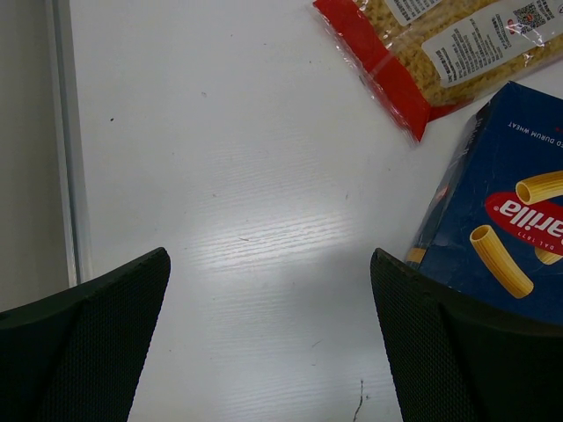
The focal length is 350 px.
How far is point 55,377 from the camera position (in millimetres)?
75

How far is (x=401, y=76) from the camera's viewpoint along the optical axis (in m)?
0.326

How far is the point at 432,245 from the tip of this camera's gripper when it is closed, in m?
0.174

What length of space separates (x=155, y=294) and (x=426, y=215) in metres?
0.278

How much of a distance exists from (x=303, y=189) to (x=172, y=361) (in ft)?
0.738

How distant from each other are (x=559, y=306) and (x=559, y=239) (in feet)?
0.162

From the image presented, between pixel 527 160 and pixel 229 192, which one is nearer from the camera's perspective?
pixel 527 160

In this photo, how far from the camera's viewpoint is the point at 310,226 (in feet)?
1.162

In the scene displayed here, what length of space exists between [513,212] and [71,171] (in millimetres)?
450

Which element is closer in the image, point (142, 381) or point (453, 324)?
point (453, 324)

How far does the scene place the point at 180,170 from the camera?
0.380 m

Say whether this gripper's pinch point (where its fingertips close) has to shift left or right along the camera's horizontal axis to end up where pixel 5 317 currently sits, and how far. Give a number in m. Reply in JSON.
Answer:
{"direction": "left", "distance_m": 0.056}

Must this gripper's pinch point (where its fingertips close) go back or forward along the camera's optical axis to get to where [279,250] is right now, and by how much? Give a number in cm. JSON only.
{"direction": "forward", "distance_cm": 20.6}

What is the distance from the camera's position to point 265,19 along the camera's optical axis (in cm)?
38.5

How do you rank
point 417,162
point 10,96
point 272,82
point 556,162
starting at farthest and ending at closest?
point 10,96
point 272,82
point 417,162
point 556,162

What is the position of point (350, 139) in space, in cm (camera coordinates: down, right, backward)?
(-7.8, 7.2, -35.8)

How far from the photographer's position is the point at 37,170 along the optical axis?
0.419 m

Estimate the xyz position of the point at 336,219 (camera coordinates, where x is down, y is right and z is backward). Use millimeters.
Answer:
(5, 56, -351)

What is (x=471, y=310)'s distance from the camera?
8.1cm

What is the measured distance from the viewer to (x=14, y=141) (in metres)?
0.399

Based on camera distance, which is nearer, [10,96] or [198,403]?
[198,403]

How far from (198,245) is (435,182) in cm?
25.2

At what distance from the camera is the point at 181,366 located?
35.6cm

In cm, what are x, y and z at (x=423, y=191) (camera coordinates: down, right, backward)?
(-2.3, 14.1, -34.3)

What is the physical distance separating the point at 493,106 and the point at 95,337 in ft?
1.022

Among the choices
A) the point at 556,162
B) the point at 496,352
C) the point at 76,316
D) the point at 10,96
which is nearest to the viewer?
the point at 496,352

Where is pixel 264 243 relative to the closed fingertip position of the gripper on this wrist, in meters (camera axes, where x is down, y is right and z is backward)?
(0.014, -0.012, -0.209)
